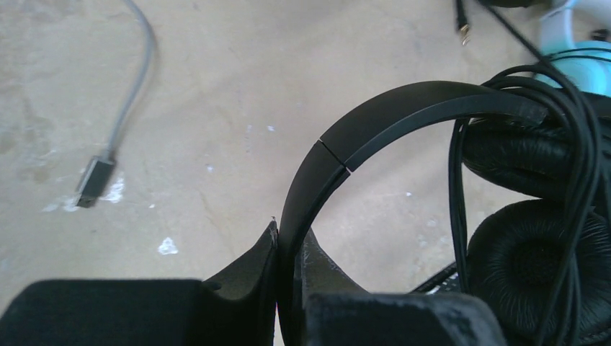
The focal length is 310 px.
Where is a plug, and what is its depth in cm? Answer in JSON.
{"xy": [98, 172], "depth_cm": 27.3}
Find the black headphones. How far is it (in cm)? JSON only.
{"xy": [518, 239], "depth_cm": 14.3}
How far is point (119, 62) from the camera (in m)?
0.284
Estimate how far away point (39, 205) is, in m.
0.273
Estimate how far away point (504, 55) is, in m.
0.363
